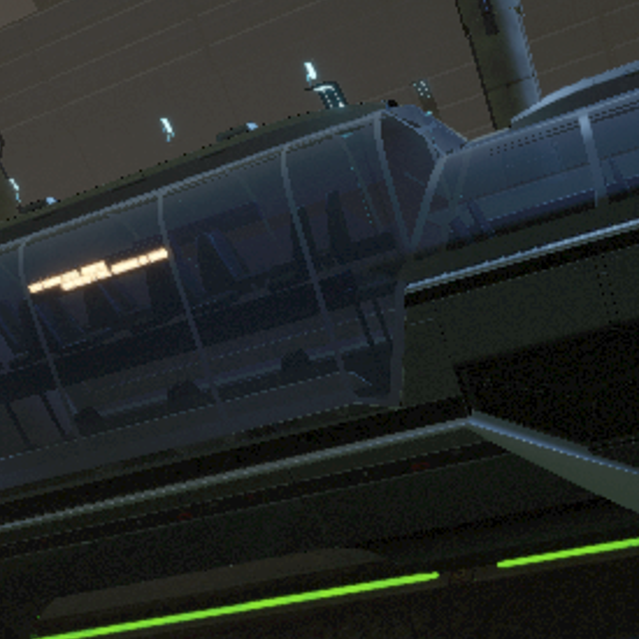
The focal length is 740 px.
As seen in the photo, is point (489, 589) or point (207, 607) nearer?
point (489, 589)

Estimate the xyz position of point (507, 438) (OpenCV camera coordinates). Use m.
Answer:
(1.88, 1.18, 7.05)

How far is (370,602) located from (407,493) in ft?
9.06

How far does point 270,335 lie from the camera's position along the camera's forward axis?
24.9 metres

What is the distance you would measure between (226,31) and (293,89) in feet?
8.80

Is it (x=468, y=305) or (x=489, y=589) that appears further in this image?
(x=489, y=589)

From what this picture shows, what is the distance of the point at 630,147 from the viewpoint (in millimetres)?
22439

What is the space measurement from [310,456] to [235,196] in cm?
1987

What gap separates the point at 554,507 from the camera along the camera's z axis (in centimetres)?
746

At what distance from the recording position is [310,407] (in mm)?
7658

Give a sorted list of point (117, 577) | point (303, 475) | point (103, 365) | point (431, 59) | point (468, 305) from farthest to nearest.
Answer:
point (431, 59)
point (117, 577)
point (103, 365)
point (303, 475)
point (468, 305)

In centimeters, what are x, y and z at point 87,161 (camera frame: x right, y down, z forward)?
(-795, -547, 2860)

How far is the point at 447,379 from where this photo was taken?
7.23 meters

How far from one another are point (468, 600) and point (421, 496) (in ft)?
7.69

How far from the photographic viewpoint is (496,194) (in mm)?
24019

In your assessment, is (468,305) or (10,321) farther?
(10,321)

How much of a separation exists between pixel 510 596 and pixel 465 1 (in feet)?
26.5

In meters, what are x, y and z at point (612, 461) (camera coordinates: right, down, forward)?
(2.93, 1.42, 6.96)

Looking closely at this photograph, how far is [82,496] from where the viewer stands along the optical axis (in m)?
9.15

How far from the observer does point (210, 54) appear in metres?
25.8

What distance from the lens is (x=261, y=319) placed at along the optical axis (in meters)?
7.97

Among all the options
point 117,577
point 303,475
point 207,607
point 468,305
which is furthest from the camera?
point 207,607

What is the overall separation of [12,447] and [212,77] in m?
17.5
